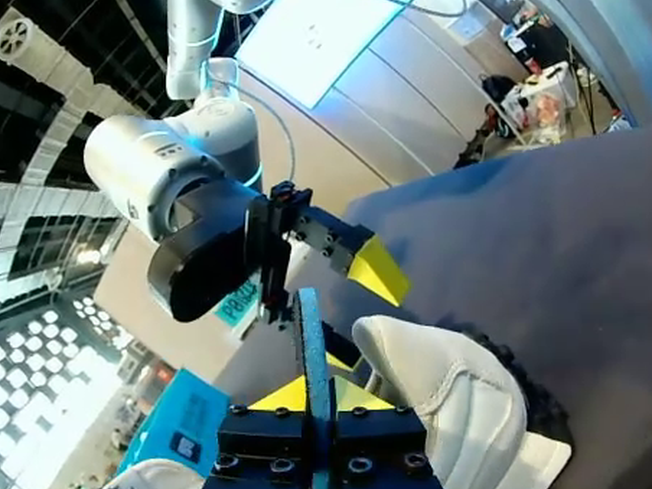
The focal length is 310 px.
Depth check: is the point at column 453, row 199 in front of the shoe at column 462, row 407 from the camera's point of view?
No
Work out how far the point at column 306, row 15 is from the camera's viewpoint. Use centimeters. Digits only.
145.8
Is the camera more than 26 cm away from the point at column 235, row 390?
Yes
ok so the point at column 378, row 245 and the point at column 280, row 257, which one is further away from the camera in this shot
point at column 280, row 257
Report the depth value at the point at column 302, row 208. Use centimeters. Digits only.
19.2
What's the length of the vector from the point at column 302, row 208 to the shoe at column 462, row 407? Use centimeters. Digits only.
14.5
